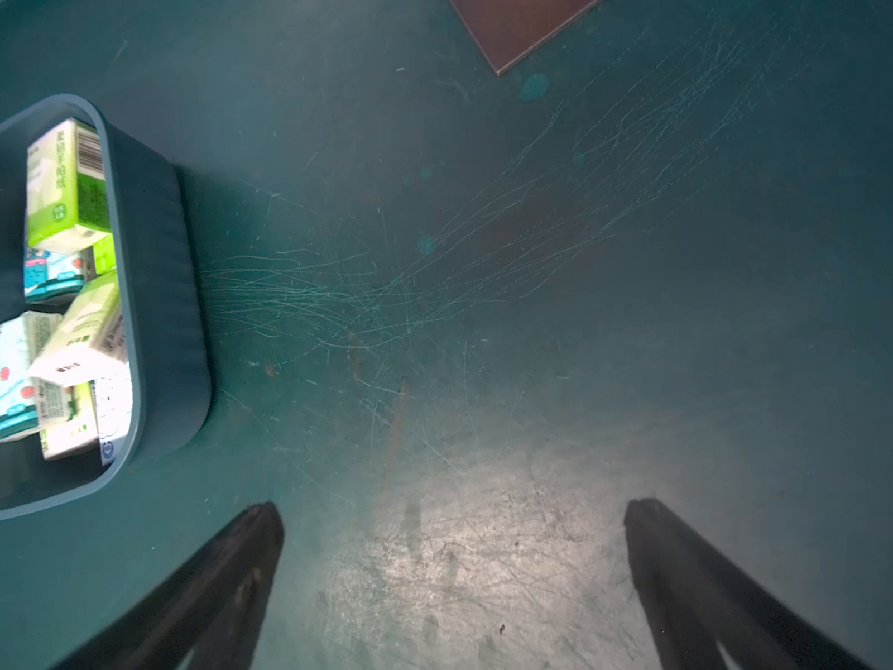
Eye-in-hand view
- gripper right or left of the teal cartoon pack seen at column 23, row 403?
= right
- Is the gripper positioned left of the green pack seen at column 67, row 217? True or false?
= False
- In the image, is the green pack seen at column 67, row 217 down or up with respect to the teal cartoon pack seen at column 23, row 403?
= up
